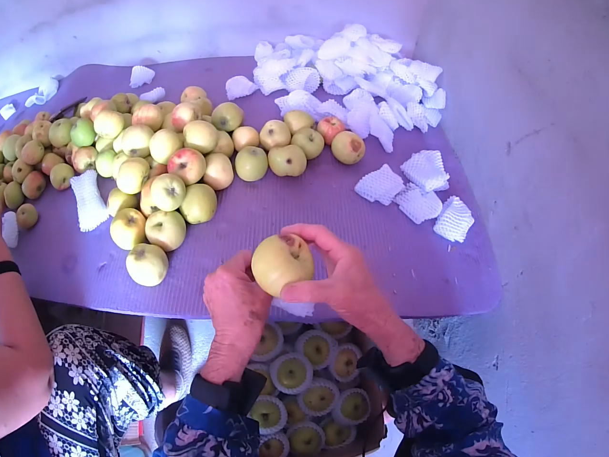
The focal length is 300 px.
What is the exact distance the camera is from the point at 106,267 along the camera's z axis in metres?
0.42

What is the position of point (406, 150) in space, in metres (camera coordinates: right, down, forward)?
(0.230, -0.174, 0.618)

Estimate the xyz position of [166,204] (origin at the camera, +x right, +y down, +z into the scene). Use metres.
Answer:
(-0.202, -0.037, 0.400)

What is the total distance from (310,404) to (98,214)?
1.833 ft

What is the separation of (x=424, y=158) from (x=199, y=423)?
1.948 feet

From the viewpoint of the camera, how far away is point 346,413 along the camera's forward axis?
51.0 cm

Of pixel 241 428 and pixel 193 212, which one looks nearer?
pixel 241 428

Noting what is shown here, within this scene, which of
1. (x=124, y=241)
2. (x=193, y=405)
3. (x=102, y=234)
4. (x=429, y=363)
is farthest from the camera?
(x=102, y=234)

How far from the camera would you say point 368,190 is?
519 millimetres

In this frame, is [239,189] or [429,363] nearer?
[429,363]

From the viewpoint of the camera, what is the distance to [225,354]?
0.28 metres

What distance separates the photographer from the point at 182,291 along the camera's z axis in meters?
0.41

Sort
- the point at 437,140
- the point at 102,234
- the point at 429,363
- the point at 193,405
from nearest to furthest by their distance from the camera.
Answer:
1. the point at 193,405
2. the point at 429,363
3. the point at 102,234
4. the point at 437,140

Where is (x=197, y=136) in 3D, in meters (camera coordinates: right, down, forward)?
(-0.174, -0.154, 0.451)

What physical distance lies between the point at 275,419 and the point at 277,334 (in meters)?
0.18

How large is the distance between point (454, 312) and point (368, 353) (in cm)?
20.3

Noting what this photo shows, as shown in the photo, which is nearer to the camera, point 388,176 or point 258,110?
point 388,176

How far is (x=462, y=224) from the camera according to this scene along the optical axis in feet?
1.64

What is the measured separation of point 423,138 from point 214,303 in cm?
61.5

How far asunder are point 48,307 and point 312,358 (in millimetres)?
763

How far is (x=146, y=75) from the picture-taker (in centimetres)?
70.5

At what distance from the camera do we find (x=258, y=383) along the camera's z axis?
0.32 meters

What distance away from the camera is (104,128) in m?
0.46
